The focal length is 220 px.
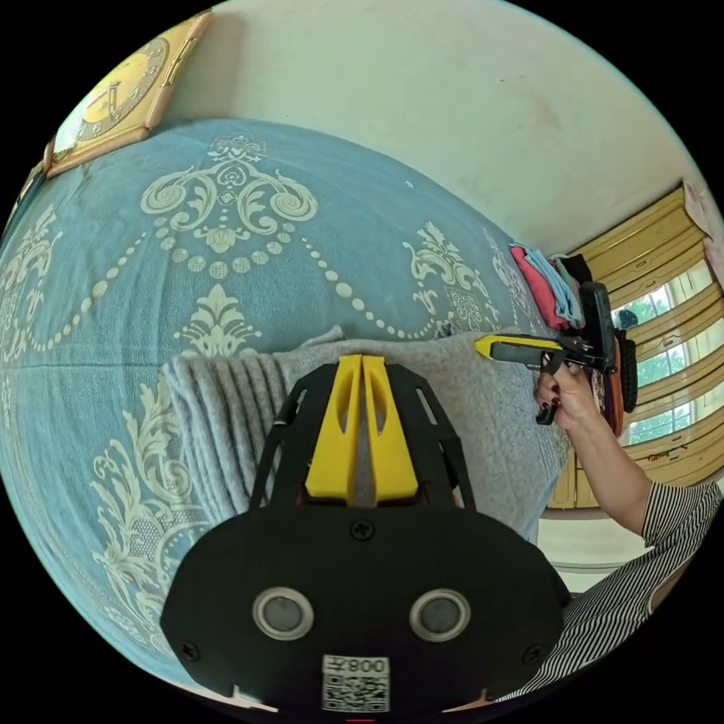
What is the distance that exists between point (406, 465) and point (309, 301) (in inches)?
7.74

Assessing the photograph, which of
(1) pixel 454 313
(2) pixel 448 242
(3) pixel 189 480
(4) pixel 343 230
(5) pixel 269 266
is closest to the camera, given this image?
(3) pixel 189 480

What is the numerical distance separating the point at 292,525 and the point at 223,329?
18.1 cm

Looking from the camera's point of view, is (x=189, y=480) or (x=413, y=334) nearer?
(x=189, y=480)

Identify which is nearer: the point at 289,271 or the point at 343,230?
the point at 289,271

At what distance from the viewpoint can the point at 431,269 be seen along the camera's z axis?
35.2cm

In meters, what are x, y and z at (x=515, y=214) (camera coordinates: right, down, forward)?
(0.722, -0.700, 0.724)

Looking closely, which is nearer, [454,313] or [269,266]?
[269,266]

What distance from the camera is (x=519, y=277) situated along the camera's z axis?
681 mm

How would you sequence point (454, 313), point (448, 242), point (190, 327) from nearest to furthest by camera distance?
point (190, 327) → point (454, 313) → point (448, 242)

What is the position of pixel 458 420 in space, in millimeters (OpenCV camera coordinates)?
(117, 70, 243)

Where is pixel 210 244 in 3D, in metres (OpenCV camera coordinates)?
(-0.166, -0.129, 0.182)

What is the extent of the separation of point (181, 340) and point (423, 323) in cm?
29.0

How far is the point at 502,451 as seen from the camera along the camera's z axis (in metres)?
0.270

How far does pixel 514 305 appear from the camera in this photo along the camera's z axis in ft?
1.766

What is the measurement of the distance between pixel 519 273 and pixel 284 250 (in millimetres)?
884

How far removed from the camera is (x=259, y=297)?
0.644 feet

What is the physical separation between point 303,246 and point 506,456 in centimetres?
40.9

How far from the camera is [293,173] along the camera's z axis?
0.864ft

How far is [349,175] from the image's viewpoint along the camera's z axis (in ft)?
1.073

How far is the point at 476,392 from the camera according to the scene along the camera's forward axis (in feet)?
0.889

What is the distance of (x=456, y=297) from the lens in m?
0.367

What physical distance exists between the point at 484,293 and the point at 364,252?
12.74 inches
